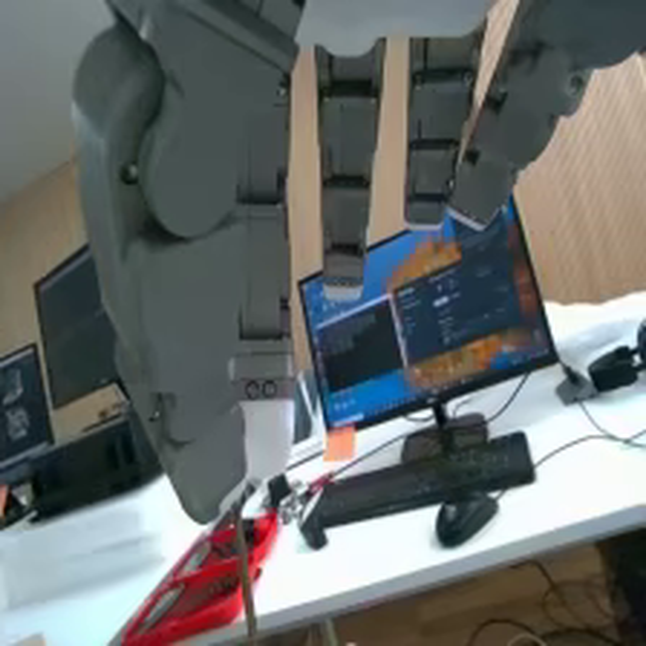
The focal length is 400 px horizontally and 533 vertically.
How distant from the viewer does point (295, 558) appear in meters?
0.718

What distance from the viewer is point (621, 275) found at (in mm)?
2130

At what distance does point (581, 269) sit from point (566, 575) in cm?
124.3

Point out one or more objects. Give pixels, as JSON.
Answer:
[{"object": "long thin rod", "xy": [246, 572]}]

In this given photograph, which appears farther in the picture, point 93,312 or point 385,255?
point 93,312

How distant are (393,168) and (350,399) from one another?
180.5 centimetres

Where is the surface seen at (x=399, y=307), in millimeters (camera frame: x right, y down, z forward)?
(172, -26, 946)

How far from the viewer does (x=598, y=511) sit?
0.516m

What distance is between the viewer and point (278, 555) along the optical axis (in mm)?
752

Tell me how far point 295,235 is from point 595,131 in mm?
1789

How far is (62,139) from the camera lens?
2967 millimetres

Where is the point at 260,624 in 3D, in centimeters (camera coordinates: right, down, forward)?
(-10.1, 34.9, 59.9)

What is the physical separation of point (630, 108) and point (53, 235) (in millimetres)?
3862

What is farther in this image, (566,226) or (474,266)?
(566,226)

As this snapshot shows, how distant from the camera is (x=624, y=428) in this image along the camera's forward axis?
0.668 meters

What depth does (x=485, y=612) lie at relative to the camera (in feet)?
5.121

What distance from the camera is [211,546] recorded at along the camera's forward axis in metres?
0.857

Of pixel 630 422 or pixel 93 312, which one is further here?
pixel 93 312
